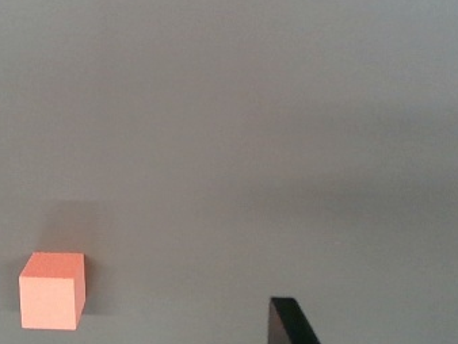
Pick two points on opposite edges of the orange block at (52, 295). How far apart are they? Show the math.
True span ≈ 8.0 cm
Endpoints: (52, 253), (52, 328)
Apparent span = 328 − 253 = 75 px
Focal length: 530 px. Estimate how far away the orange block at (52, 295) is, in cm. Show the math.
Depth = focal length × true span ÷ apparent span = 530 × 8.0 ÷ 75 = 56.5 cm
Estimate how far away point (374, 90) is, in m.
0.556
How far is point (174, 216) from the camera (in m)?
0.598
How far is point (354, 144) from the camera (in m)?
0.570
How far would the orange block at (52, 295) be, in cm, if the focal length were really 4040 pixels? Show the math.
Depth = focal length × true span ÷ apparent span = 4040 × 8.0 ÷ 75 = 430.9 cm
